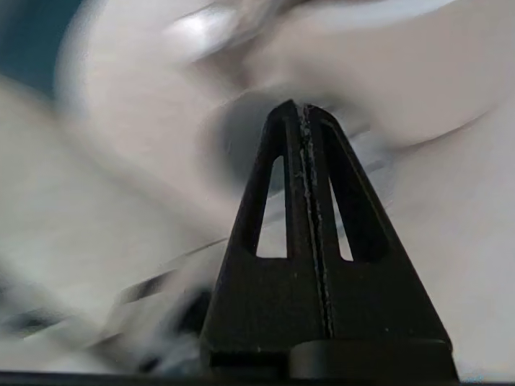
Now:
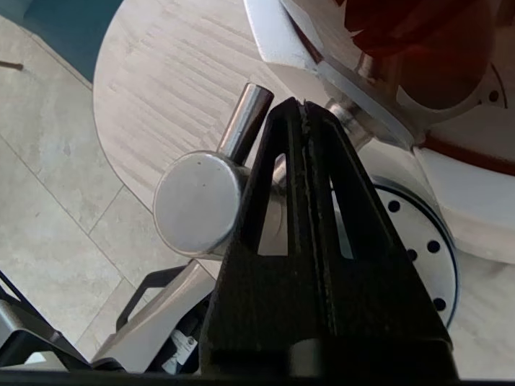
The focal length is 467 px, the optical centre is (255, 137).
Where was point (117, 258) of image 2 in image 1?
[110, 280]
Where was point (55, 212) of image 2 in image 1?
[42, 249]
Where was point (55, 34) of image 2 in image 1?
[24, 70]
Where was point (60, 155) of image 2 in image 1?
[39, 194]
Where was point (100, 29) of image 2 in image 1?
[66, 58]
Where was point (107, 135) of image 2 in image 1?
[92, 118]
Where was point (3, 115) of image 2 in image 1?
out of view
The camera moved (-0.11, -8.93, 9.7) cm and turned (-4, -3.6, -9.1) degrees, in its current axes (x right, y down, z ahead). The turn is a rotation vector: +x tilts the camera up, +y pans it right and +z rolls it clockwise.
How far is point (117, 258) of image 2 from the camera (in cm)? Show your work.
In image 1: (110, 280)
Lens distortion: small
Corrected for the turn = (110, 280) rotated by (4, 3.6, 9.1) degrees = (126, 221)
Disparity in y = 221 - 258 = -37 px
Pixels from centre = 221 - 137 = 84 px
Depth = (focal length * move down - pixels from centre * move ahead) / disparity = (467 * (-8.93) - 84 * 9.7) / (-37) = (-4170.31 - 814.8) / (-37) = -4985.11 / (-37) = 134.7 cm
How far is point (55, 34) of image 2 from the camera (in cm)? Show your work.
In image 1: (24, 70)
Lens distortion: small
Corrected for the turn = (24, 70) rotated by (4, 3.6, 9.1) degrees = (72, 6)
Disparity in y = 6 - 34 = -28 px
Pixels from centre = 6 - 137 = -131 px
Depth = (focal length * move down - pixels from centre * move ahead) / disparity = (467 * (-8.93) - (-131) * 9.7) / (-28) = (-4170.31 - (-1270.7)) / (-28) = -2899.61 / (-28) = 103.6 cm
